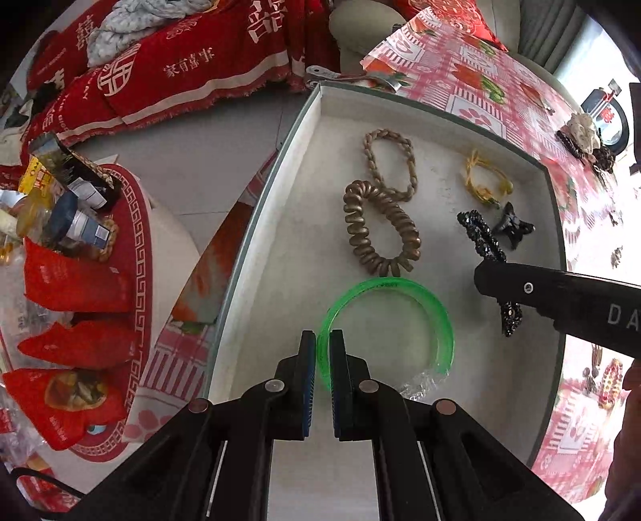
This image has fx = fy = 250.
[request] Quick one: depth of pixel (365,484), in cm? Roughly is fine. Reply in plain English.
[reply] By my estimate, pixel (365,484) is 11 cm from the camera.
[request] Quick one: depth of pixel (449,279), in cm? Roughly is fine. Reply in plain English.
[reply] By my estimate, pixel (449,279) is 14 cm from the camera.
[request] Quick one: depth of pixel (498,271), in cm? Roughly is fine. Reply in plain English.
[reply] By my estimate, pixel (498,271) is 10 cm from the camera.
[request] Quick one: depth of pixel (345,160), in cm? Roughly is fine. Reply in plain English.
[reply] By my estimate, pixel (345,160) is 16 cm from the camera.
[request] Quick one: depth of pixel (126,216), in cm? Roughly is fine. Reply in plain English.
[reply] By my estimate, pixel (126,216) is 38 cm from the camera.
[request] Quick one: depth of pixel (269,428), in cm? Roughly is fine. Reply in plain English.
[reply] By my estimate, pixel (269,428) is 6 cm from the camera.
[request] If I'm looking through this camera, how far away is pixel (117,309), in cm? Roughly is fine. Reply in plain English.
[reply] The camera's distance to pixel (117,309) comes out to 30 cm.
